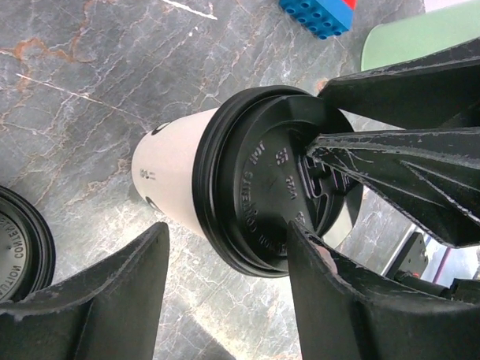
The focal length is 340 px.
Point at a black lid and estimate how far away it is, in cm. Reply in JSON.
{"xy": [261, 185], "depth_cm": 13.9}
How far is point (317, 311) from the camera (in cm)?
9.7
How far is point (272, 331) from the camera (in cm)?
33.3
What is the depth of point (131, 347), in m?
0.09
